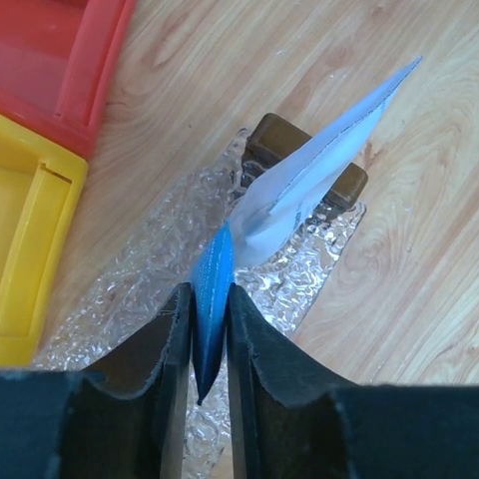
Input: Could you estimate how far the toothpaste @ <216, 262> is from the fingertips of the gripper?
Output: Around 0.030 m.
